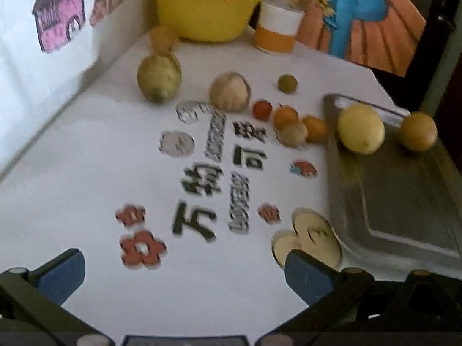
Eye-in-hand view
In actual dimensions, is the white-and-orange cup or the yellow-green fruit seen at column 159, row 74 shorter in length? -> the yellow-green fruit
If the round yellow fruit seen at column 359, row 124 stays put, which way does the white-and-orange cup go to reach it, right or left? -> right
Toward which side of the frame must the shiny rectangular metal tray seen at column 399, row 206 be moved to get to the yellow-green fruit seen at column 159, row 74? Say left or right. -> left
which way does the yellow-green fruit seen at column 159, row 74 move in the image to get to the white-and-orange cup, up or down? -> up
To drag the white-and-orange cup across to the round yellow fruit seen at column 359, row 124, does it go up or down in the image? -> down
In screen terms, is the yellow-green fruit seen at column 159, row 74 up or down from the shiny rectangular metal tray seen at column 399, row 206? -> up
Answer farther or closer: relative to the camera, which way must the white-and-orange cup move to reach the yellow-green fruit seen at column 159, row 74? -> closer
